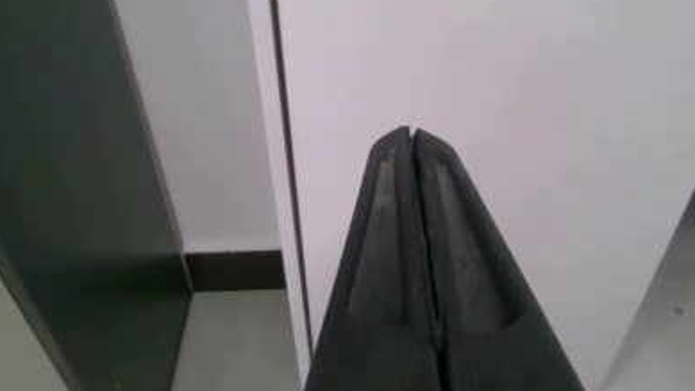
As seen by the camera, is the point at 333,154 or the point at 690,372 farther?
the point at 690,372

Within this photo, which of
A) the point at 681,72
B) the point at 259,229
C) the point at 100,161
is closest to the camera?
the point at 681,72

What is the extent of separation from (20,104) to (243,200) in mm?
346

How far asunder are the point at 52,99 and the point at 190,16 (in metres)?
0.172

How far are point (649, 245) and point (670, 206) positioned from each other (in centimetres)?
3.6

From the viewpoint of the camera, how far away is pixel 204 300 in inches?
31.98

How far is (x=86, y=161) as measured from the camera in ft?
1.640

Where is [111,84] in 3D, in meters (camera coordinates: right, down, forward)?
(-0.219, -0.103, 0.549)

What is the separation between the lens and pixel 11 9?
38.9 cm

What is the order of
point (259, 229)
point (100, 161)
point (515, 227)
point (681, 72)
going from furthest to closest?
point (259, 229) → point (100, 161) → point (515, 227) → point (681, 72)

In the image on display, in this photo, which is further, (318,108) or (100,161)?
(100,161)

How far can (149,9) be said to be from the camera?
1.836 feet

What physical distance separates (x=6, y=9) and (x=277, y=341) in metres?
0.509

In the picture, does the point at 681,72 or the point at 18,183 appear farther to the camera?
the point at 18,183

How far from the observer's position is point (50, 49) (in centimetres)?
44.0

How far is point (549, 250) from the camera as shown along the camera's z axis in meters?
0.389

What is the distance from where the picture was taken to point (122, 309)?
1.894ft

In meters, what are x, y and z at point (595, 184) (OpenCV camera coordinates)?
(0.148, -0.007, 0.351)

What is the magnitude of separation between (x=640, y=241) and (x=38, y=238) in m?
0.414

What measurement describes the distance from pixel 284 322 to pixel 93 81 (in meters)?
0.408

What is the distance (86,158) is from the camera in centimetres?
50.0

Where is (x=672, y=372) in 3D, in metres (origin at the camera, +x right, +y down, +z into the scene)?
(0.309, 0.168, 0.560)

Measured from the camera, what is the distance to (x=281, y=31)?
0.276m
